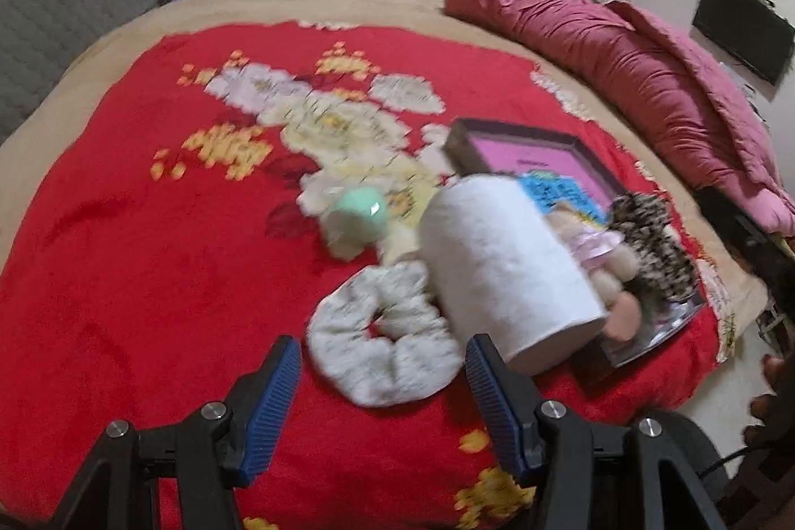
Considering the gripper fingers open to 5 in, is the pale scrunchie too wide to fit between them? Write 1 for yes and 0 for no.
0
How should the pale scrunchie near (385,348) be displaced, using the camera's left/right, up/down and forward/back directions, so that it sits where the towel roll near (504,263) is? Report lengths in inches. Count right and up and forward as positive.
[+2.6, +2.0, -0.4]
